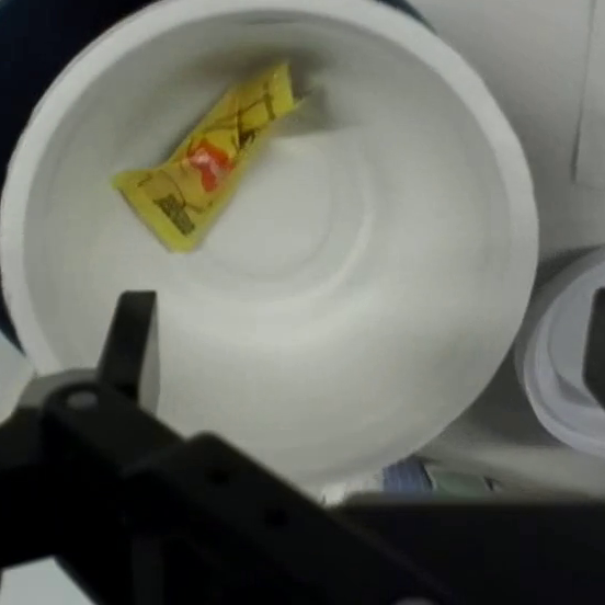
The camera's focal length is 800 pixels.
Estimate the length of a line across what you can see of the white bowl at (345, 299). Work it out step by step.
True size ≈ 15.4 cm
Opposite edges: (35, 110), (519, 321)
Apparent size = √((519 - 35)² + (321 - 110)²) = 528 px
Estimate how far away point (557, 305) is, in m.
0.30
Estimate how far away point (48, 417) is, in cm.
11.1
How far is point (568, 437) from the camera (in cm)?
32.0
